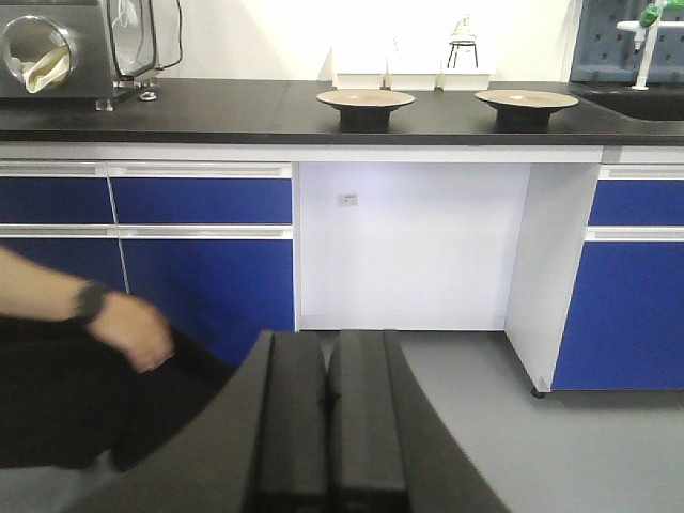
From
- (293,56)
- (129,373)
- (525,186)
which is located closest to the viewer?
(129,373)

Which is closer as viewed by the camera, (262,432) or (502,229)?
(262,432)

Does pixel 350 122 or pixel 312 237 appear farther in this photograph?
pixel 312 237

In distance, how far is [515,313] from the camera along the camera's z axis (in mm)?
1615

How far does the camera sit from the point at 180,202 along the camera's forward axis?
1157 mm

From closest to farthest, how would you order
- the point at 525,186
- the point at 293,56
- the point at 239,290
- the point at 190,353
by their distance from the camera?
the point at 190,353
the point at 239,290
the point at 525,186
the point at 293,56

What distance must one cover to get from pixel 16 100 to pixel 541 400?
61.69 inches

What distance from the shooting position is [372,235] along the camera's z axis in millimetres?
1583

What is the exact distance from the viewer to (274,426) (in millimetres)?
86

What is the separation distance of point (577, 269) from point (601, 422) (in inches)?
17.10

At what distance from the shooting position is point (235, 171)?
3.710 feet

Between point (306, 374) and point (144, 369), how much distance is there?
75.3cm

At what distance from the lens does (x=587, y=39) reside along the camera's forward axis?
1685 mm

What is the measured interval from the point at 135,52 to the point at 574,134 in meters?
1.126

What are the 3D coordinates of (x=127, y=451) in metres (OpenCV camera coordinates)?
(-0.296, 0.321, 0.782)

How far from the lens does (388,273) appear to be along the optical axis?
1636 mm

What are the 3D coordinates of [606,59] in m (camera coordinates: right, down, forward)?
(0.889, -0.557, 1.711)

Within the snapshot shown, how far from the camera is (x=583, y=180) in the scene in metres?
1.199

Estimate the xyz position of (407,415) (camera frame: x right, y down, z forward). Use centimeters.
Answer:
(1.3, 3.0, 8.6)

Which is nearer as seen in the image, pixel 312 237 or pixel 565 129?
pixel 565 129

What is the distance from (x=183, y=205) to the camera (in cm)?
116.0

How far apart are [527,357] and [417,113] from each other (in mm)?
785

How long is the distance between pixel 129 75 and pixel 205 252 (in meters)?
0.467
